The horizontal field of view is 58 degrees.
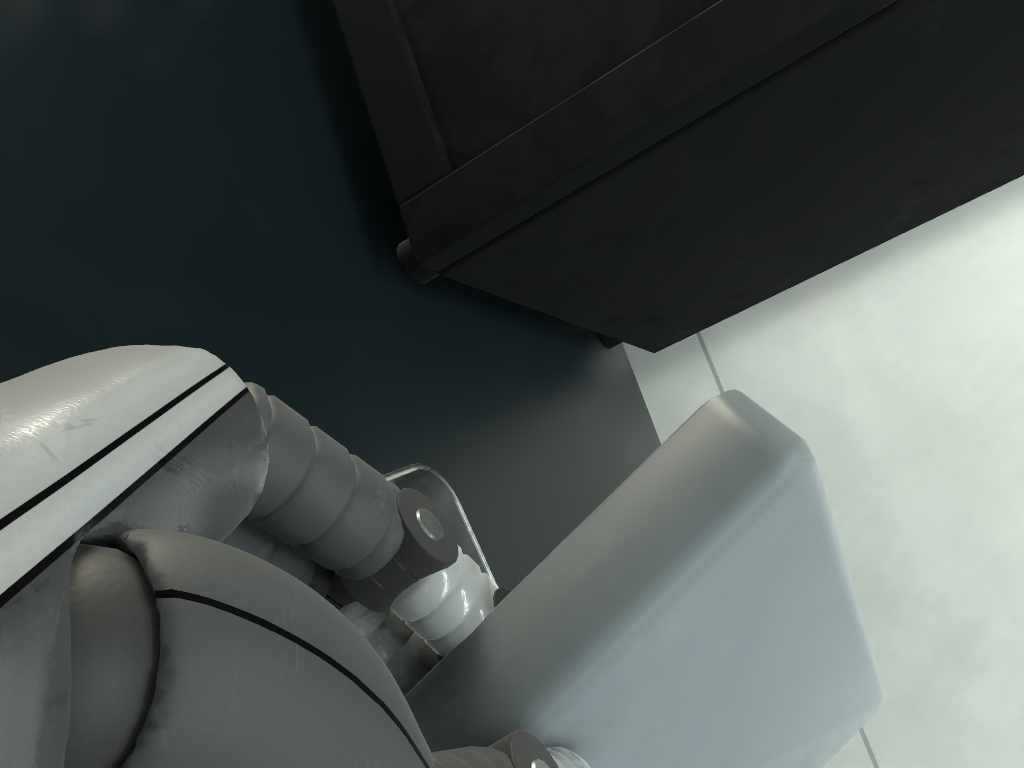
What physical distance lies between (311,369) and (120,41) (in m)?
0.181

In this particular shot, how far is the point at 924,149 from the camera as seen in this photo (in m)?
0.611

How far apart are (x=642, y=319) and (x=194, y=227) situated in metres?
0.411

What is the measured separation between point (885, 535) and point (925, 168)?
1.151 ft

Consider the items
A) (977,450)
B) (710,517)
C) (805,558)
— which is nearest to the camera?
(710,517)

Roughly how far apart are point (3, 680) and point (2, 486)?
0.061 ft

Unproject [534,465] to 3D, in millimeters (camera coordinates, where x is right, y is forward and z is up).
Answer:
(15, 626, -55)

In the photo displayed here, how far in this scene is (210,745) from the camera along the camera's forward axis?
3.13 inches

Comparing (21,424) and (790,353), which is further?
(790,353)

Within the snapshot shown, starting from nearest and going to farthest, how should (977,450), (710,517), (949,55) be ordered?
(710,517) < (949,55) < (977,450)

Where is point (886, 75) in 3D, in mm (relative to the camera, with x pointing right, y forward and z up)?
(202, 499, 166)

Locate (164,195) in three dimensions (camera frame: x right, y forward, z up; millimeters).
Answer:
(-159, 425, 86)

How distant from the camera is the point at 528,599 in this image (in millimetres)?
158

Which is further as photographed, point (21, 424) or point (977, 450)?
point (977, 450)

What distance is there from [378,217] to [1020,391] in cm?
57.3

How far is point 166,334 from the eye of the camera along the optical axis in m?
0.389

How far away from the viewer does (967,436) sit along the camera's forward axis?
81.4 centimetres

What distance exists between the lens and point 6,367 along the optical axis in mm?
318

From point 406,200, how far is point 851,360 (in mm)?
509

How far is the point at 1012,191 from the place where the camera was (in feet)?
2.679

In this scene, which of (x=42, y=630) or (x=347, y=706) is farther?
(x=347, y=706)

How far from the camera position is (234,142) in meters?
0.490

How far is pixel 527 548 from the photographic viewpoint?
0.570 meters
